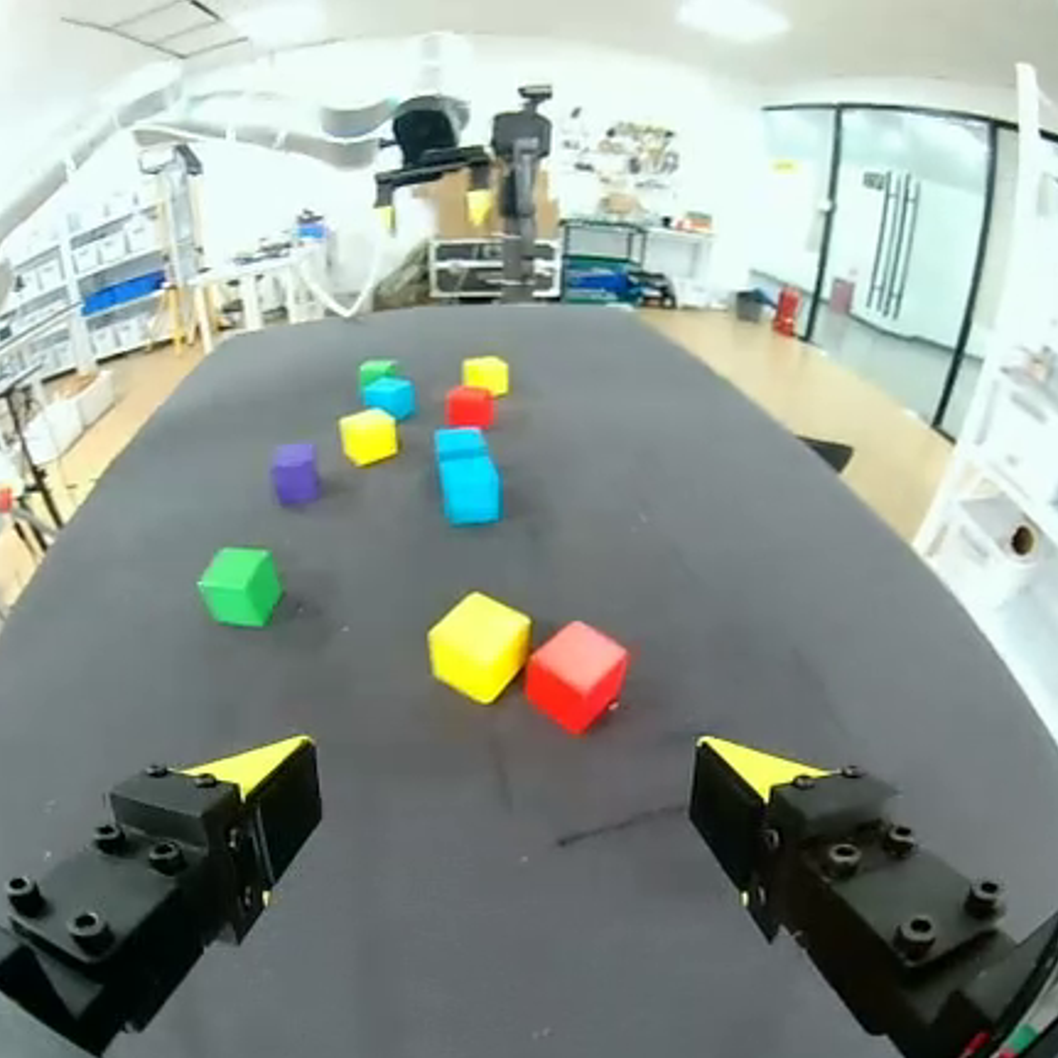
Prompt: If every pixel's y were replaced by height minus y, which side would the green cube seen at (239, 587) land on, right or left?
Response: left

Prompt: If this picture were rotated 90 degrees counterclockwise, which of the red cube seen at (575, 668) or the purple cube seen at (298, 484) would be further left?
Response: the purple cube

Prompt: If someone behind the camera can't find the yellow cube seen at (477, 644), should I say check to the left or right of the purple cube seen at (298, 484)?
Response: right

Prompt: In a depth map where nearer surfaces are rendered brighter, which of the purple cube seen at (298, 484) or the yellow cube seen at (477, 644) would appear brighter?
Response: the yellow cube

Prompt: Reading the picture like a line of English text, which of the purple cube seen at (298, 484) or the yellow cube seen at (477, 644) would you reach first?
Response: the purple cube

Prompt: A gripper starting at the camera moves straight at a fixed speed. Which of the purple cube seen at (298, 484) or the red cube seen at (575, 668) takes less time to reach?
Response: the red cube

